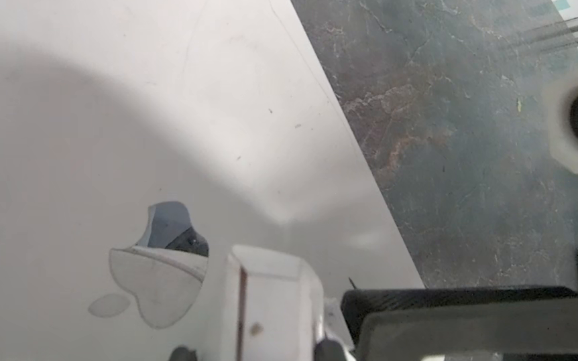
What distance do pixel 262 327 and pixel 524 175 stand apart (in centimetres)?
42.4

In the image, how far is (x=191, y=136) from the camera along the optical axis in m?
0.144

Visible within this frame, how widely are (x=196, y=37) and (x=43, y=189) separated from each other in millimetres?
68

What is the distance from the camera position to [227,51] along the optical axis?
0.157 m

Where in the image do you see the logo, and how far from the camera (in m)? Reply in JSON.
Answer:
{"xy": [149, 288], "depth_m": 0.132}

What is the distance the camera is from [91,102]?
0.119m

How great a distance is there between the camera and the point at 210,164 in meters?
0.150

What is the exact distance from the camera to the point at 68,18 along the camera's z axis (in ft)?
0.375

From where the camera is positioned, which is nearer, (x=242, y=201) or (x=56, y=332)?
(x=56, y=332)

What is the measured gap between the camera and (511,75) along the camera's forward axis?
1.457ft

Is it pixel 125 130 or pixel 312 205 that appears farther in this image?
pixel 312 205

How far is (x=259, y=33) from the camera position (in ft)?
0.552

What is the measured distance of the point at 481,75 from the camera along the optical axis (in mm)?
387

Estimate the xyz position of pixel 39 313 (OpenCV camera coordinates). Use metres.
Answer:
(-0.063, 0.031, 0.112)

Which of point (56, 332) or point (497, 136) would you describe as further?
point (497, 136)

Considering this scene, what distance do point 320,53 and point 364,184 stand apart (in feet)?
0.207

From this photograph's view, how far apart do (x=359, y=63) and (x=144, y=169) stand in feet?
0.498

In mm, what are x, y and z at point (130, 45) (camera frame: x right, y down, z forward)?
(-48, -38, 128)
